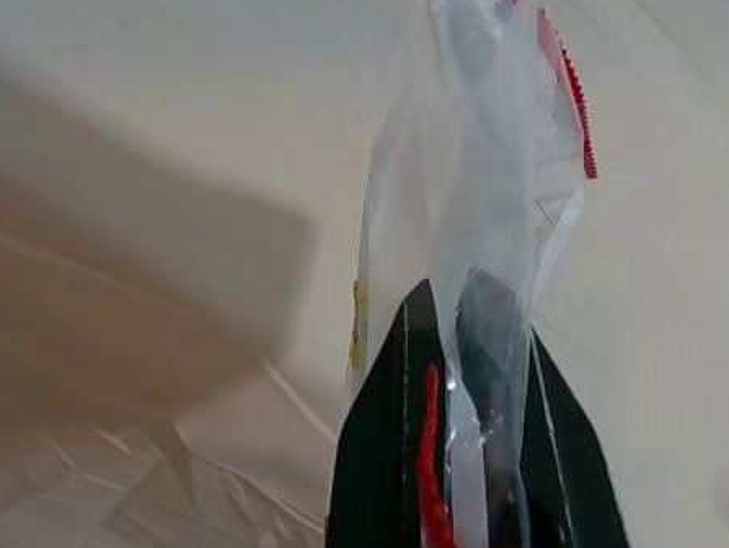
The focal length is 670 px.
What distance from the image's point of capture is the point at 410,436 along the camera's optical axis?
73 mm

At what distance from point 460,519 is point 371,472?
0.034ft

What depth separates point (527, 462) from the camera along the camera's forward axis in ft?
0.233

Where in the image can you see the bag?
(491, 209)

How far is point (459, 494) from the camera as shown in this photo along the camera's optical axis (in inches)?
2.81

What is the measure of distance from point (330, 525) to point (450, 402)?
1.8 cm

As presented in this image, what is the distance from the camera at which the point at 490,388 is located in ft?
0.254

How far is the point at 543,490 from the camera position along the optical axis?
6.9cm

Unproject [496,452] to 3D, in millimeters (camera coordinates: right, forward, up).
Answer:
(14, 73, -19)

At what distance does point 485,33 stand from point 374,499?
7.4 centimetres

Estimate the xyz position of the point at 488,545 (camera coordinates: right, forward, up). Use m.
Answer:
(0.013, 0.069, -0.027)

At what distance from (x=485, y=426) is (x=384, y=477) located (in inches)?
0.52

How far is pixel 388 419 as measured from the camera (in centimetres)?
7.5

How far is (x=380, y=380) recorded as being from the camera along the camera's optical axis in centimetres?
7.8

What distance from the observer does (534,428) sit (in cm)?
7.3
